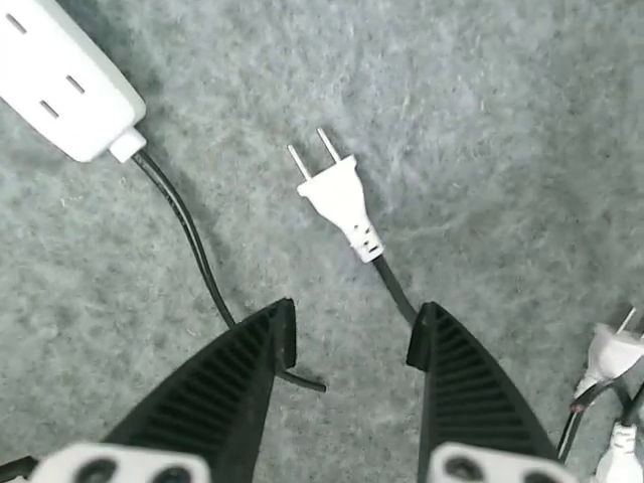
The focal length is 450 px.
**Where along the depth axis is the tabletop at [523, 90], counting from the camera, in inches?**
7.0 in

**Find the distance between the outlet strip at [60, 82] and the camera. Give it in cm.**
14.3 cm

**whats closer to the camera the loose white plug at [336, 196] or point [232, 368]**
point [232, 368]

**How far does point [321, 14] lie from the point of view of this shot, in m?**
0.162 m

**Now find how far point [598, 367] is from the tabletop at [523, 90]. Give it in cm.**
13.4 cm

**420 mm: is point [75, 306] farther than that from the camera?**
no

